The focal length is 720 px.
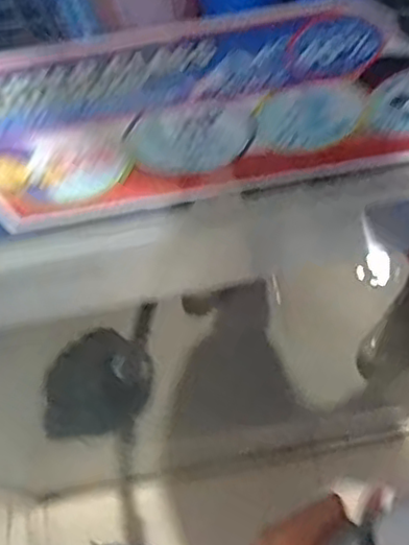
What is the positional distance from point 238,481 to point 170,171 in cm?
113.4

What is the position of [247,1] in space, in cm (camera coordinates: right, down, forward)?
(10.2, -62.3, 162.9)

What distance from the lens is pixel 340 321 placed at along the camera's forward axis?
1473 mm

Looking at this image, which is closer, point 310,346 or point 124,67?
point 124,67

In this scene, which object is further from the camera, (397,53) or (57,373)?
(57,373)

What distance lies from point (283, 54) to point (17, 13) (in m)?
1.391

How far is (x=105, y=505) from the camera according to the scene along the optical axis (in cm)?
148.0

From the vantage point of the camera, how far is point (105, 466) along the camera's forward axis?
4.980ft

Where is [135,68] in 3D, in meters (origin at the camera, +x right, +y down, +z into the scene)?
(-0.033, -0.100, 0.353)

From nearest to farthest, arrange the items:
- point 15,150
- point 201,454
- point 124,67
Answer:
point 124,67
point 15,150
point 201,454

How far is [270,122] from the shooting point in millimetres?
402

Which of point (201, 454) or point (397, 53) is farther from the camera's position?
point (201, 454)

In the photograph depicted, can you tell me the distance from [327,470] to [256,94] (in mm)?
1201

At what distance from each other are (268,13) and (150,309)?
1.216 m

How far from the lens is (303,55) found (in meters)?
0.350

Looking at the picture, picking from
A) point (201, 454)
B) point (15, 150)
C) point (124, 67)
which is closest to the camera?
point (124, 67)

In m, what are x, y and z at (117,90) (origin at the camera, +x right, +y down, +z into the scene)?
(-0.043, -0.092, 0.366)

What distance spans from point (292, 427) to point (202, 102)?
116.0 cm

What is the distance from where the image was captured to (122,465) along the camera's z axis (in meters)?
1.532

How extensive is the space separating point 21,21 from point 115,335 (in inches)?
28.12

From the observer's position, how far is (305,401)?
1548 mm

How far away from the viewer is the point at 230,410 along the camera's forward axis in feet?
5.082

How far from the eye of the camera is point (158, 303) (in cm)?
151.1
